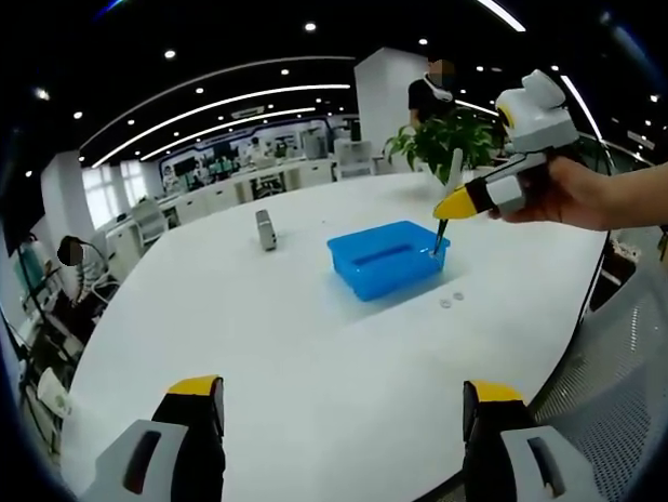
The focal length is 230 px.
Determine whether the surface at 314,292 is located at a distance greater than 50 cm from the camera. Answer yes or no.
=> no
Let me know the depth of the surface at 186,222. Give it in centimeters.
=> 233 cm
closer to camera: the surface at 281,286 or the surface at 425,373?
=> the surface at 425,373
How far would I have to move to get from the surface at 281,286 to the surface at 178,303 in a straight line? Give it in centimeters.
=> 22 cm
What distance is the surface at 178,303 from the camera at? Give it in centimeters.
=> 36 cm
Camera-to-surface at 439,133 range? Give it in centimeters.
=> 59 cm
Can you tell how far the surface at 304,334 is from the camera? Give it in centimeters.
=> 27 cm
